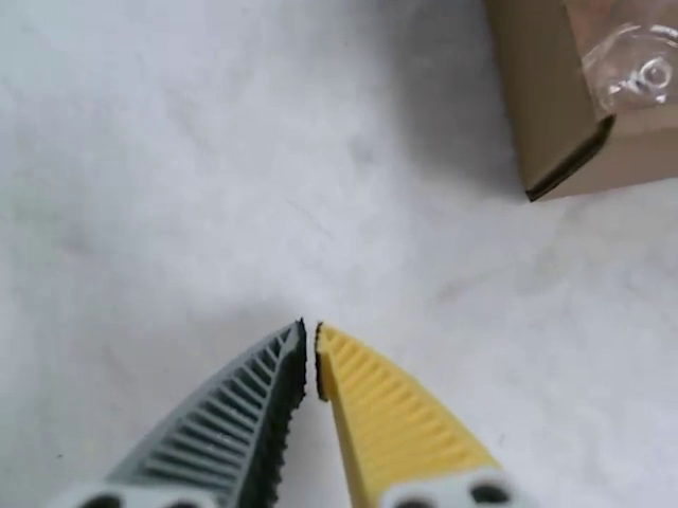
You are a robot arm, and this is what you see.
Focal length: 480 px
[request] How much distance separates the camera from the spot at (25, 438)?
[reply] 150 mm
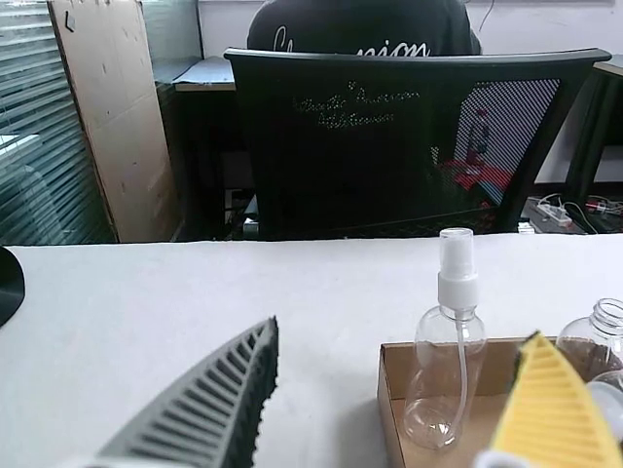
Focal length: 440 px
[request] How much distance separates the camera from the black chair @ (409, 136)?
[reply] 703 mm
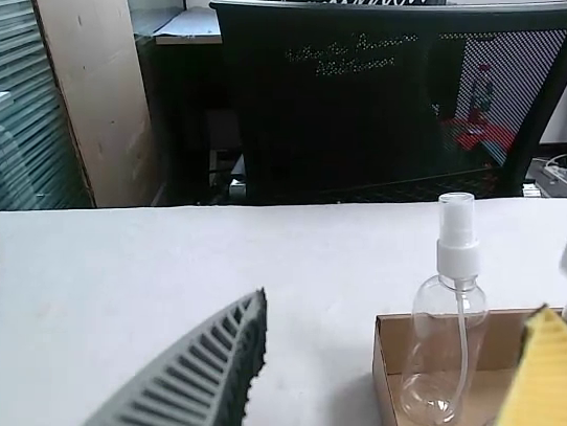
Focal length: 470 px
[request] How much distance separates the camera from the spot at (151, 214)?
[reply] 609 mm
